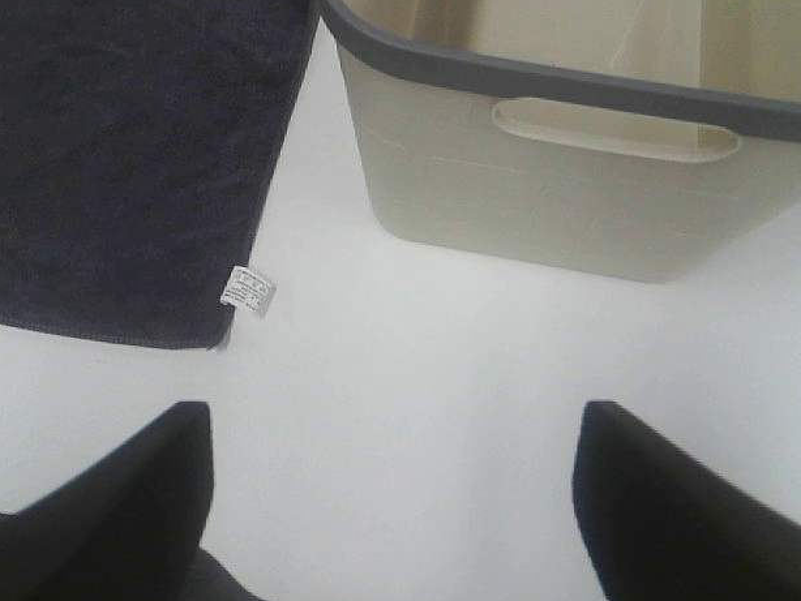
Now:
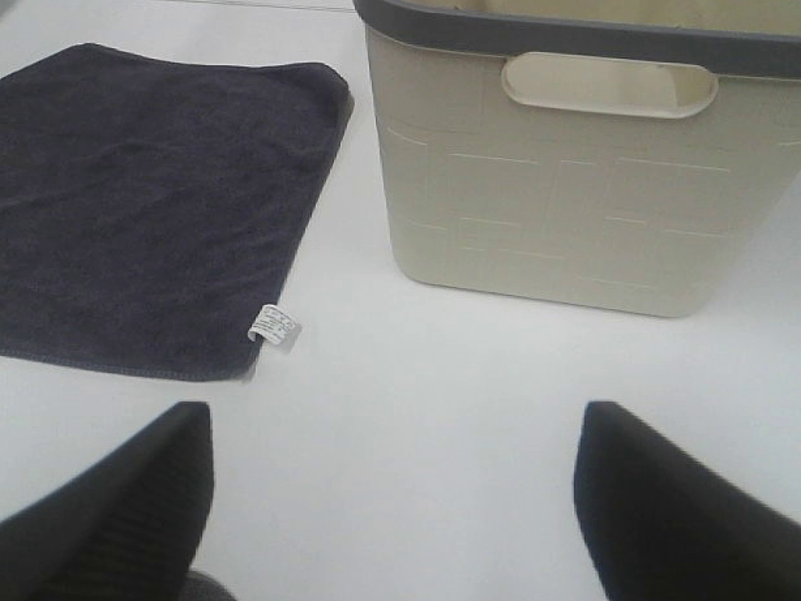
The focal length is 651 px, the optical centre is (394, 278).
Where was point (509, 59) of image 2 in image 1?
[501, 99]
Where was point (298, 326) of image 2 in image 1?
[271, 289]
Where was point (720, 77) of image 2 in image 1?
[746, 138]
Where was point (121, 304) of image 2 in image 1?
[85, 260]
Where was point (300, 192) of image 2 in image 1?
[268, 116]
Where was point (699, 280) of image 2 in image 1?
[685, 265]
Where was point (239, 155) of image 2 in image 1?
[196, 62]
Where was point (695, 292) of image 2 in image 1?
[679, 271]
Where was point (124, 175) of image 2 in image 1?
[68, 88]
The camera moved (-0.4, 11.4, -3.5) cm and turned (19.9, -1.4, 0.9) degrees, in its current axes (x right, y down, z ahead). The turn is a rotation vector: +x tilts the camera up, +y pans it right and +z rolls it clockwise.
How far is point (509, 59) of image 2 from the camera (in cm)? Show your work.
Match in image 1: (501, 99)
Lens distortion: small
With the camera's turn undone = (501, 99) rotated by (-19.9, 1.4, -0.9) degrees = (513, 328)
Shift in y = 328 - 59 = 269 px
Pixels from centre = 328 - 278 = 50 px
Depth = (focal length * move down - pixels from centre * move ahead) / shift = (651 * 11.4 - 50 * (-3.5)) / 269 = (7421.4 - (-175)) / 269 = 7596.4 / 269 = 28.2 cm
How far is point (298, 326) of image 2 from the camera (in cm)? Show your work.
Match in image 1: (271, 289)
Lens distortion: small
With the camera's turn undone = (271, 289) rotated by (-19.9, 1.4, -0.9) degrees = (282, 528)
Shift in y = 528 - 326 = 202 px
Pixels from centre = 528 - 278 = 250 px
Depth = (focal length * move down - pixels from centre * move ahead) / shift = (651 * 11.4 - 250 * (-3.5)) / 202 = (7421.4 - (-875)) / 202 = 8296.4 / 202 = 41.1 cm
